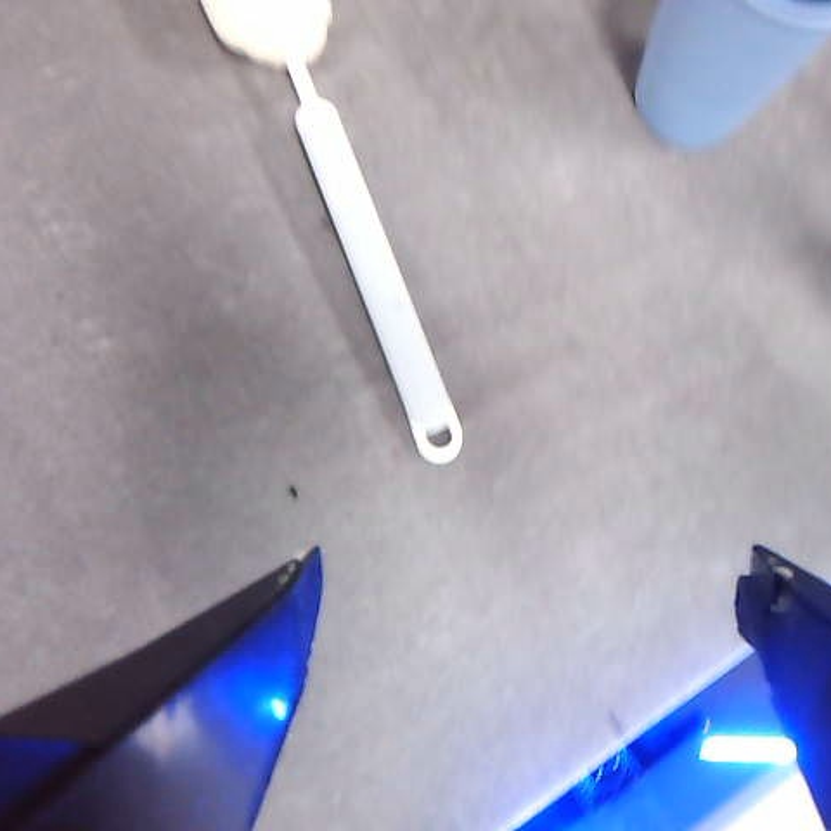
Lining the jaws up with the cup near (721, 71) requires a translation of 8 cm right and 9 cm up.
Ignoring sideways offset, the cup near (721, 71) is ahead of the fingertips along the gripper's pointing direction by 26 cm.
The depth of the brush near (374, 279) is 33 cm.
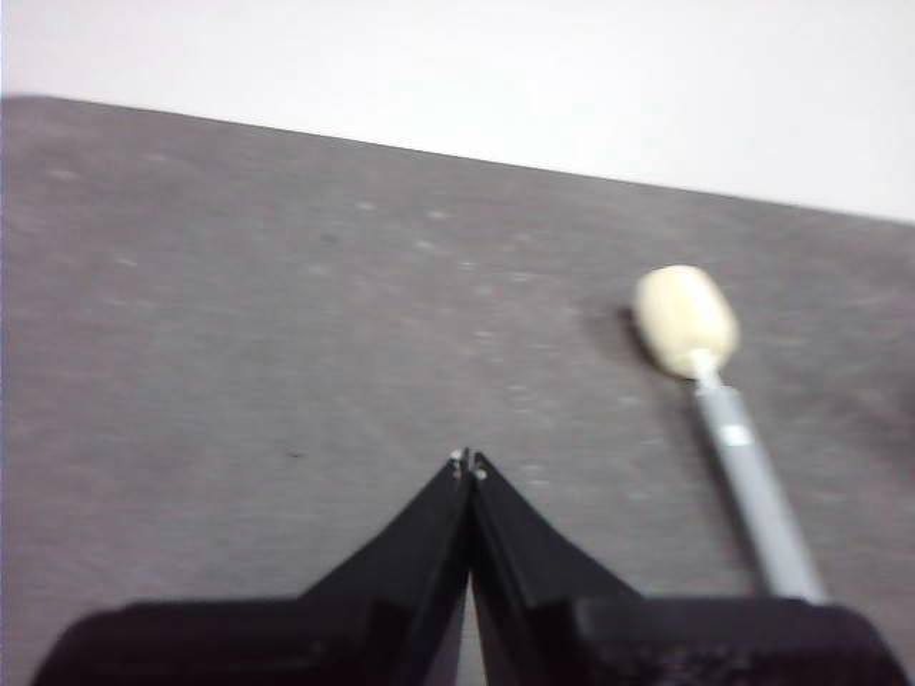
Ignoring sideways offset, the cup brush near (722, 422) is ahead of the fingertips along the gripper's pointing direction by 21 cm.
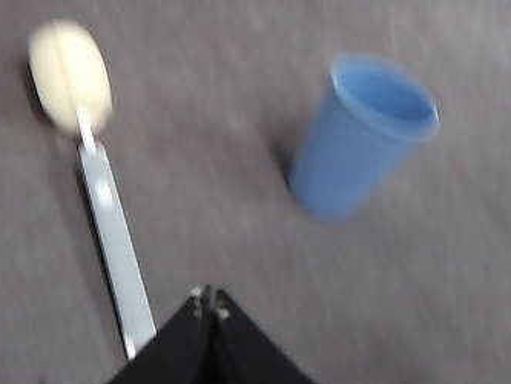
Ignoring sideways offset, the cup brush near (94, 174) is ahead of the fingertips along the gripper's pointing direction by 32 cm.
